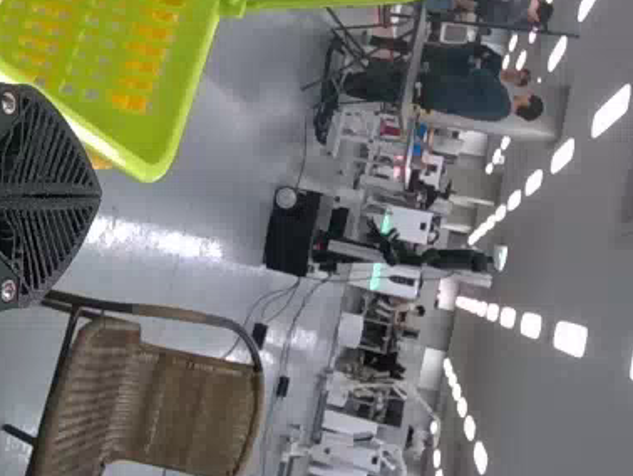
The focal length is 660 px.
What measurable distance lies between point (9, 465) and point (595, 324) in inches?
198.32

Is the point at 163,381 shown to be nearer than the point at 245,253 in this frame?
Yes

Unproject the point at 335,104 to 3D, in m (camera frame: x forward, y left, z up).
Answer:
(5.451, -0.158, 1.115)

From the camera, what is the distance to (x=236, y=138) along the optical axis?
3.49 meters

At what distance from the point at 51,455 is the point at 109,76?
121.1 cm

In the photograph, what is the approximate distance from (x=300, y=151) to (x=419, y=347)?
449.3cm

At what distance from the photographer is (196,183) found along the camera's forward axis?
119.98 inches

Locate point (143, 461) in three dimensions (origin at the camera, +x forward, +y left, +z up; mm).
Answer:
(1768, 459, -590)

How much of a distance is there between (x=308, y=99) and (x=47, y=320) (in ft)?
10.59

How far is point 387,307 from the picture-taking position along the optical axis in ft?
28.12

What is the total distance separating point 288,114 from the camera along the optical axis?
4431 millimetres

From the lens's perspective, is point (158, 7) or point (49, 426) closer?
point (158, 7)

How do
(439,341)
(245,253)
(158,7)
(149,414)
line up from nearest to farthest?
1. (158,7)
2. (149,414)
3. (245,253)
4. (439,341)

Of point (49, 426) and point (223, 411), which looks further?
point (223, 411)

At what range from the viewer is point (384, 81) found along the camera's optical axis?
564.8 cm

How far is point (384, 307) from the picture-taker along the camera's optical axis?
8579mm

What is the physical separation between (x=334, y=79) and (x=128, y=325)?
12.839 ft

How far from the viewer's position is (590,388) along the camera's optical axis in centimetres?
559.1

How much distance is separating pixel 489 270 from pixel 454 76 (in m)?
1.94

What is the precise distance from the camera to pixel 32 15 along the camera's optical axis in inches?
17.17

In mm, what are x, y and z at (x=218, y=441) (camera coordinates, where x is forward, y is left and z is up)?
(1820, 267, -551)

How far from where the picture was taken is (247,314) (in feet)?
14.56

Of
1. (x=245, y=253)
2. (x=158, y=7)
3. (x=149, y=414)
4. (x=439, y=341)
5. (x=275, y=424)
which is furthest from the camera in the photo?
(x=439, y=341)
